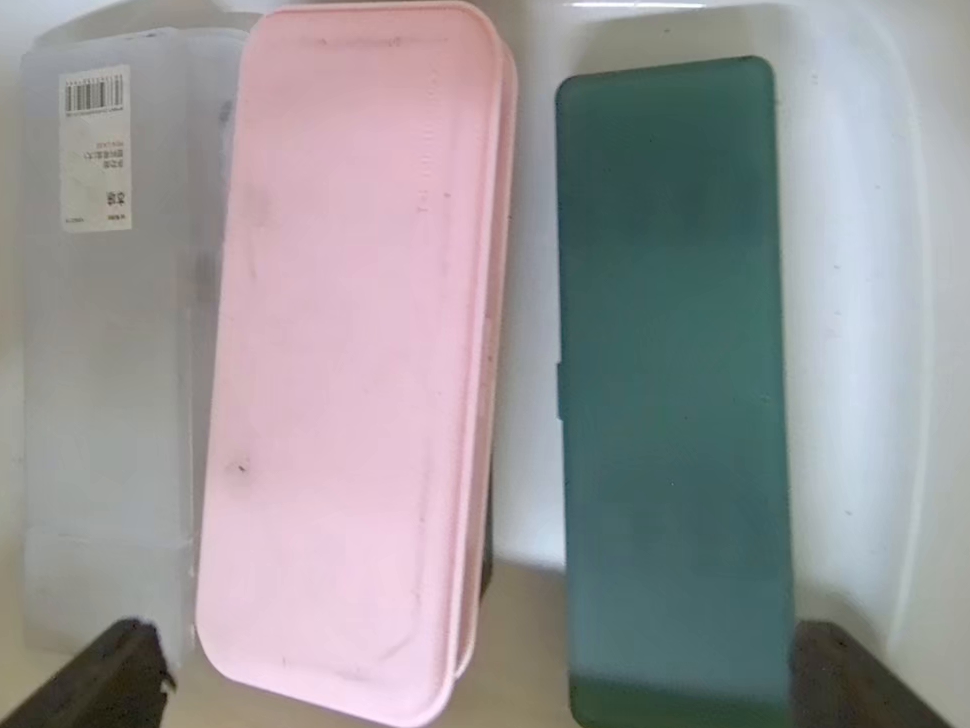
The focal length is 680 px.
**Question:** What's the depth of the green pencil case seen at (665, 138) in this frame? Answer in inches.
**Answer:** Approximately 8.5 inches.

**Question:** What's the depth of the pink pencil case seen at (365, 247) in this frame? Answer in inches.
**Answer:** Approximately 8.3 inches.

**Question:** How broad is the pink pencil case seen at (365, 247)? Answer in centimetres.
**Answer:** Approximately 9.4 centimetres.

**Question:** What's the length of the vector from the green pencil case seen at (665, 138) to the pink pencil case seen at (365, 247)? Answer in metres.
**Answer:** Approximately 0.100 metres.

